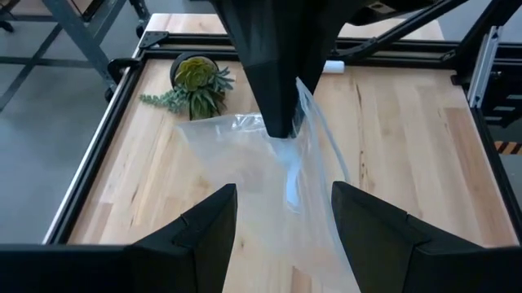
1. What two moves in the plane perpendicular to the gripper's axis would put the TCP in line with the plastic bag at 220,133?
left by 9.6 centimeters, down by 9.7 centimeters
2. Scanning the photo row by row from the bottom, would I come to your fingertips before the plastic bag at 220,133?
yes
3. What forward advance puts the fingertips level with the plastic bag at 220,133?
41.2 centimeters
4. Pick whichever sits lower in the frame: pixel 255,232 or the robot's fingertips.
pixel 255,232
